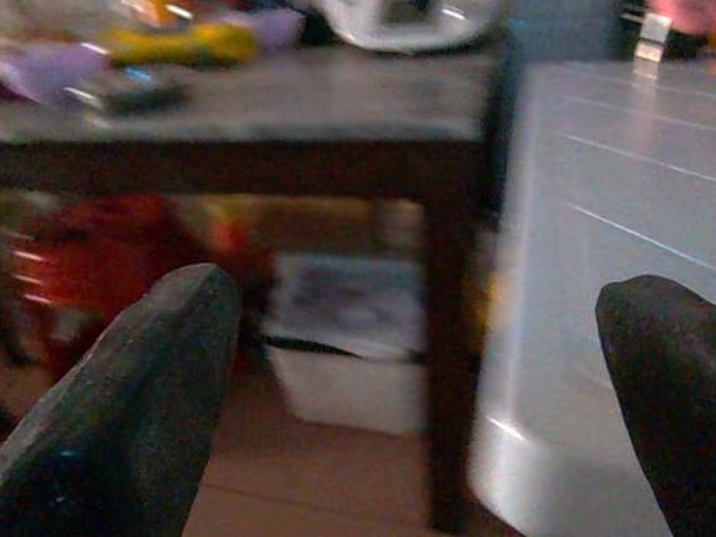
Check: the spot at pixel (615, 150) nearer than 70 centimeters to camera?

Yes.

Which is the closer of the two, the spot at pixel (106, 42) or the spot at pixel (550, 501)?

The nearer one is the spot at pixel (550, 501).

What's the depth to the spot at pixel (695, 448)? Round it.

7 centimeters from the camera.

